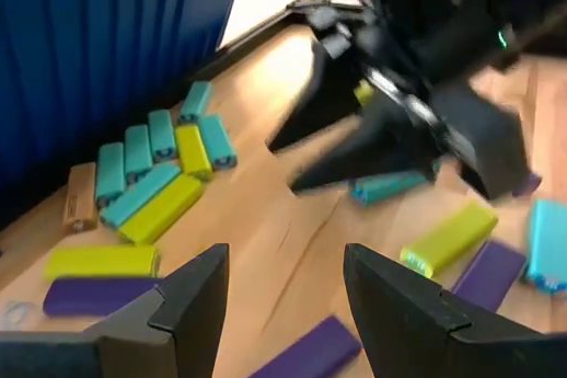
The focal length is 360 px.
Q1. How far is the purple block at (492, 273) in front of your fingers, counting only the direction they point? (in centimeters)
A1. 10.0 centimeters in the pointing direction.

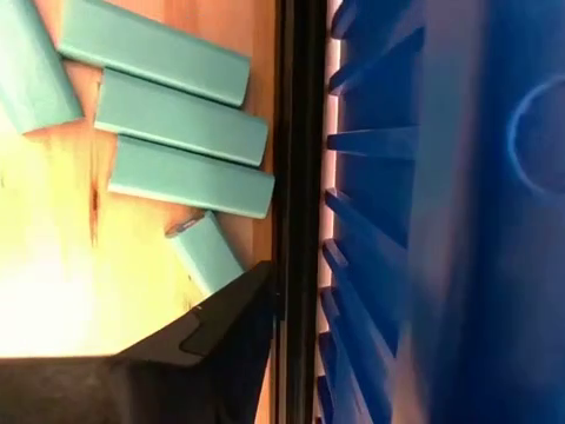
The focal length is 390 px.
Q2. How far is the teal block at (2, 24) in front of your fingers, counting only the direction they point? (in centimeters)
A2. 6.8 centimeters in the pointing direction.

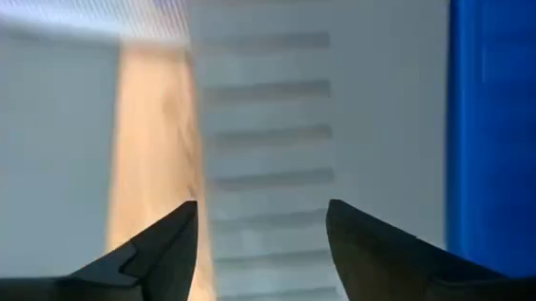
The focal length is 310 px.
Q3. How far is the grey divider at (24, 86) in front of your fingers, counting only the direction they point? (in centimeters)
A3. 14.3 centimeters in the pointing direction.

